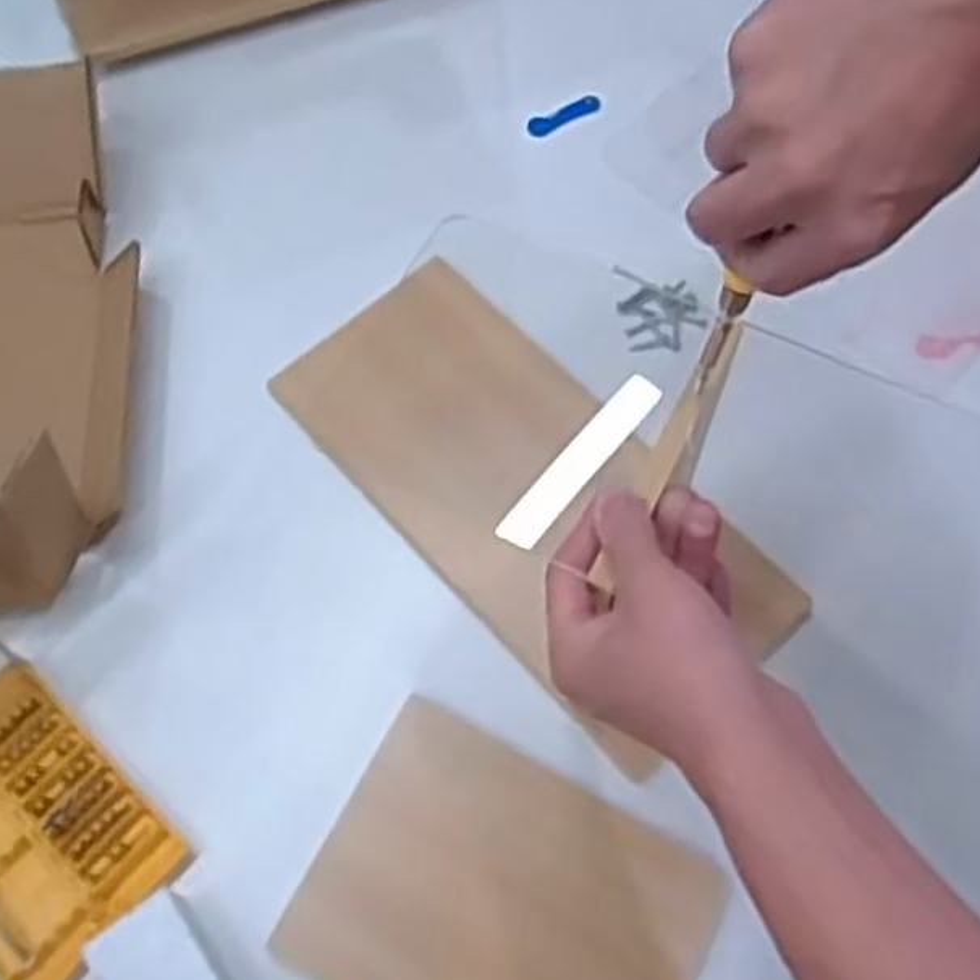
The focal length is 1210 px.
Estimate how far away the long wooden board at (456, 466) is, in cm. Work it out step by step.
Endpoints: (387, 292), (771, 653)
True size ≈ 33.9 cm
Size in pixels = sqrt((771 - 387)^2 + (653 - 292)^2) = 527 px
Distance = focal length * true size / size in pixels = 1210 * 33.9 / 527 = 77.8 cm
